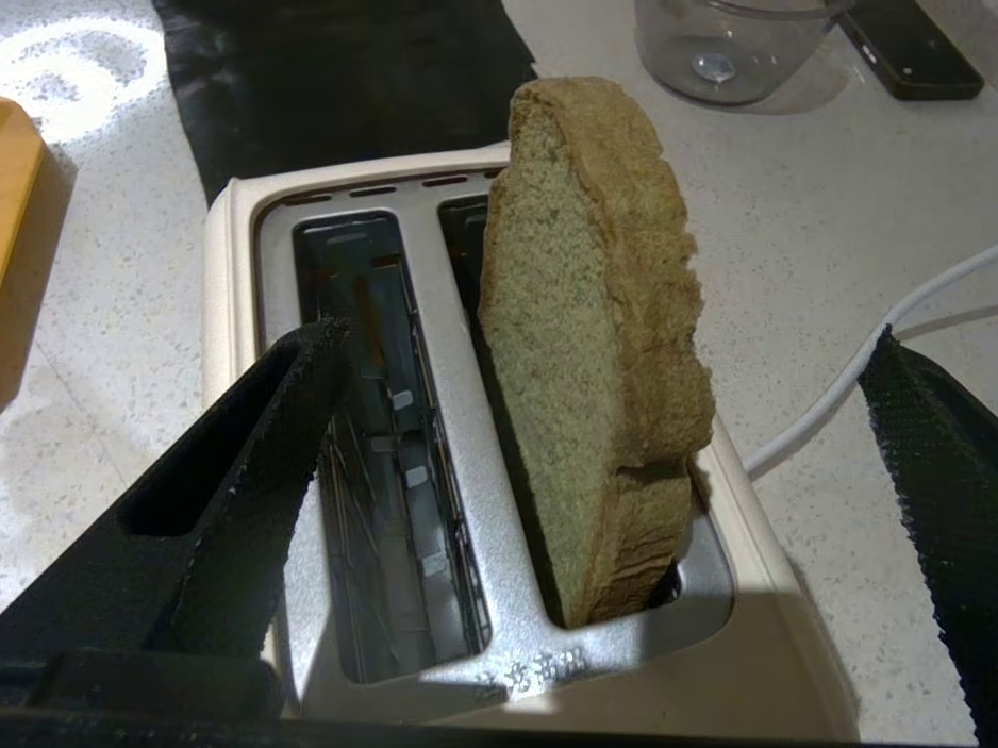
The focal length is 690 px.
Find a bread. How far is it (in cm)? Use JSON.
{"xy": [593, 301], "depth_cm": 11.7}
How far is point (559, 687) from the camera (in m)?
0.135
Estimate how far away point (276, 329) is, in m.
0.182
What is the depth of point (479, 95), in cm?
45.9
